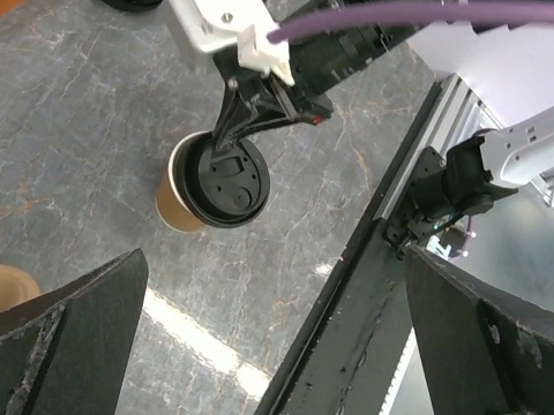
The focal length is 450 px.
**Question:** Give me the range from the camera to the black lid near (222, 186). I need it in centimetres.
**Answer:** 38.6cm, roughly.

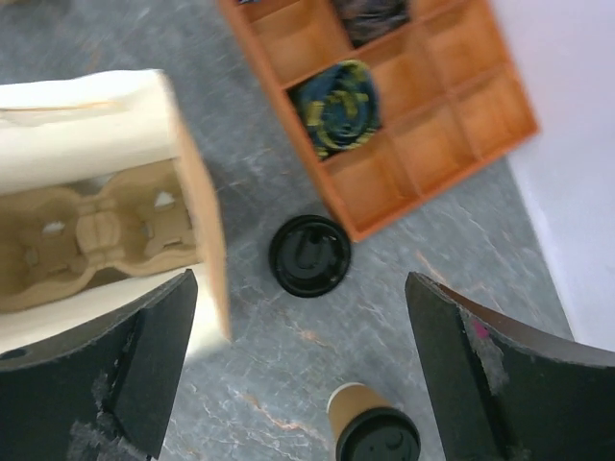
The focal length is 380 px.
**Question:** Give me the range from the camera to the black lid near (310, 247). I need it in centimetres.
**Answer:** 41.5cm, roughly.

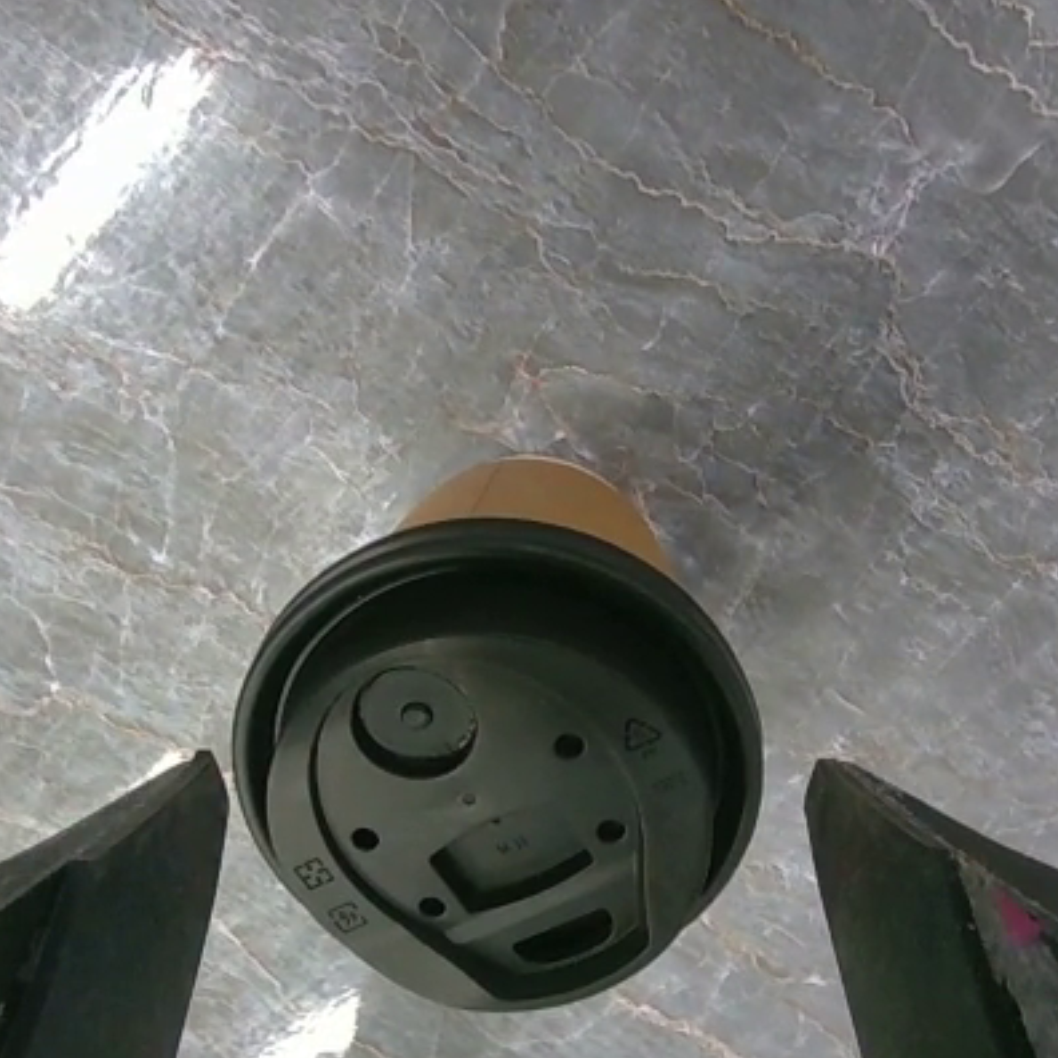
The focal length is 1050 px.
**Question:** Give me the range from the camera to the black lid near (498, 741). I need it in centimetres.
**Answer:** 15.8cm, roughly.

